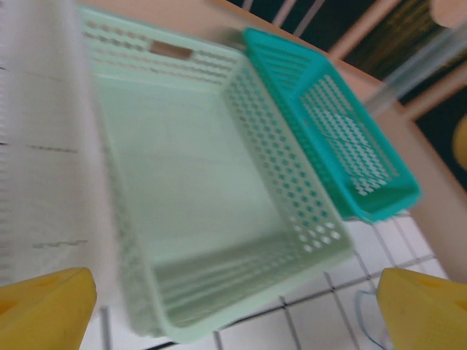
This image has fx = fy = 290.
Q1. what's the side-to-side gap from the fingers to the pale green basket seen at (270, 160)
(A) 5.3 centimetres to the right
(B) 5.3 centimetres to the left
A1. A

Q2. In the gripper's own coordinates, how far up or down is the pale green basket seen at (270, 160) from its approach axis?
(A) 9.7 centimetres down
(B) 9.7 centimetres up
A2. A

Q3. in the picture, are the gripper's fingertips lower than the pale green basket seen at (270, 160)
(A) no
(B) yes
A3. B

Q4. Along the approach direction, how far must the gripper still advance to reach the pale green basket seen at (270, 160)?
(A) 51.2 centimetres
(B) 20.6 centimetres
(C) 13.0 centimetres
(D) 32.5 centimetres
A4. D

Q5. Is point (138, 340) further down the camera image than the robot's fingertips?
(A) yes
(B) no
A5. A

